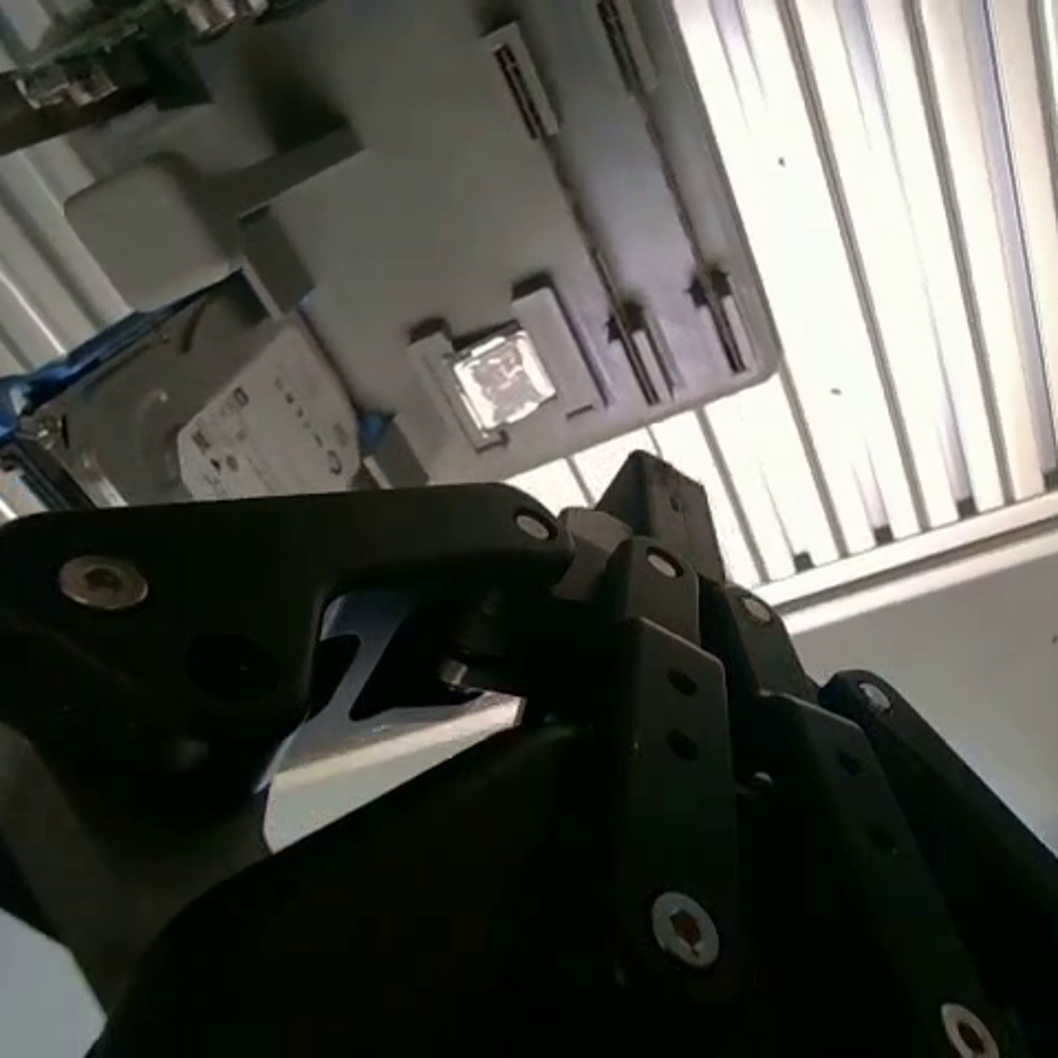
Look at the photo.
**Question:** Width of the square silver processor chip seen at (503,384) please. Report lengths in millimetres. A rough figure will do.
**Answer:** 35 mm

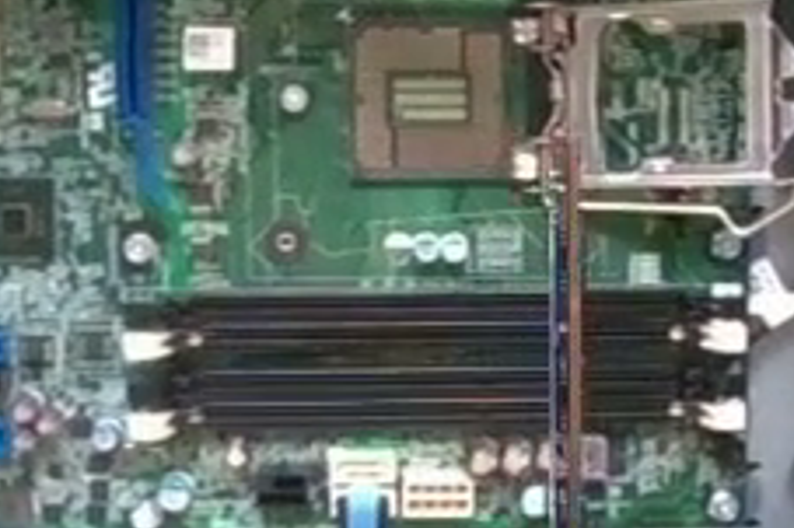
**Question:** Width of the square chip seen at (431,78) please. Report lengths in millimetres. A rough figure will do.
**Answer:** 39 mm

